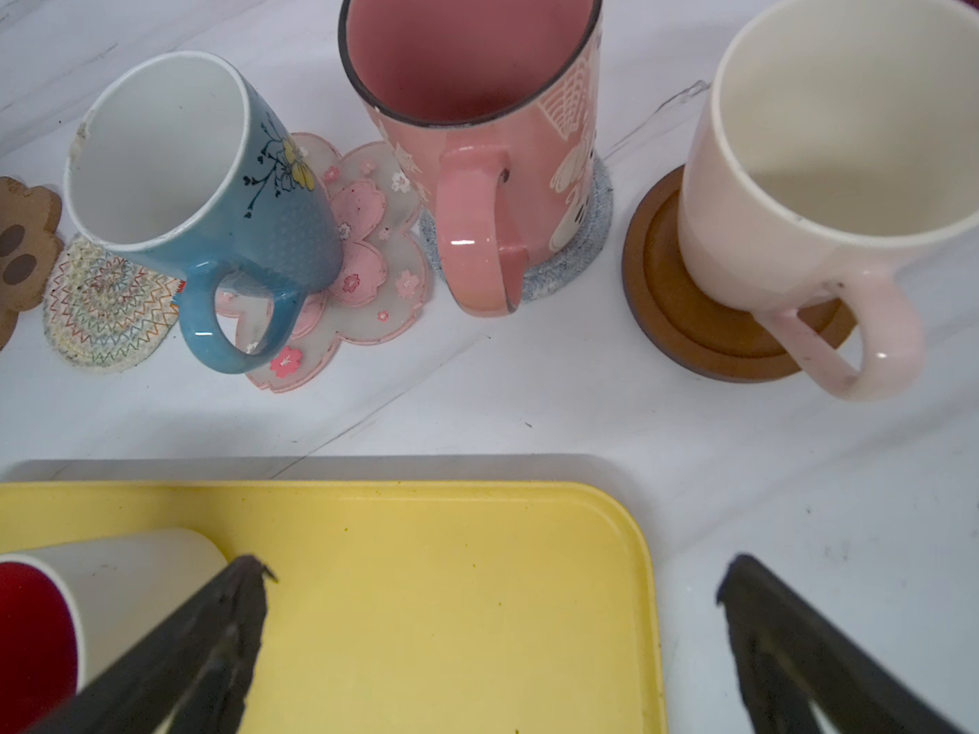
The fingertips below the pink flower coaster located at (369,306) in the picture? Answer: yes
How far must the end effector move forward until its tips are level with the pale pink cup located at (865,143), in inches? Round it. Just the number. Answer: 5
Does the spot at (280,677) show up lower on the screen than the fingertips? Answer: yes
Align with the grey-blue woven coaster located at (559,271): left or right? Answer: right
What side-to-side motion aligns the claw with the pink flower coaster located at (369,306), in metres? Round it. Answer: left 0.06
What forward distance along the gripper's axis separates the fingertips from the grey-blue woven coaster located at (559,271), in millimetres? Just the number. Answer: 166
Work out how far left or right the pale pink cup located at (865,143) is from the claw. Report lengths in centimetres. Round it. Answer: right 14
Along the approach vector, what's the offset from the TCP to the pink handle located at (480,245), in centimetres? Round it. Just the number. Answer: 7
